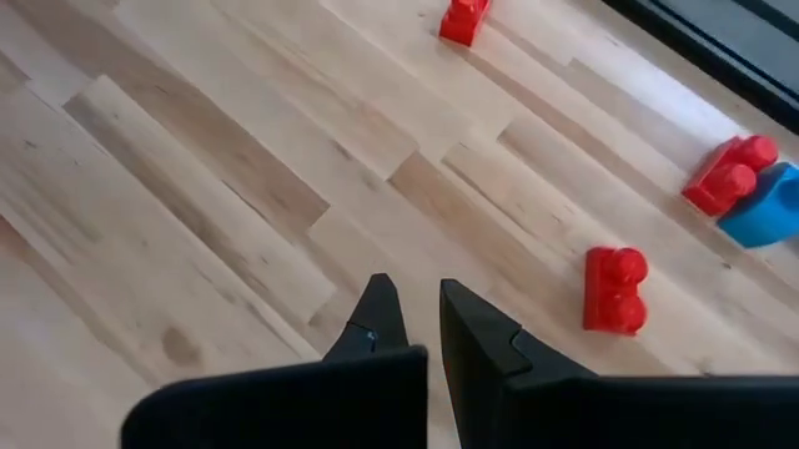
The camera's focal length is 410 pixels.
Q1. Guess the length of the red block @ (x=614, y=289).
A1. 6.1 centimetres or so.

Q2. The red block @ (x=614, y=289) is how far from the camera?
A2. Looks like 29.0 centimetres.

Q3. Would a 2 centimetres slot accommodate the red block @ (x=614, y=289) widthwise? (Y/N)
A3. N

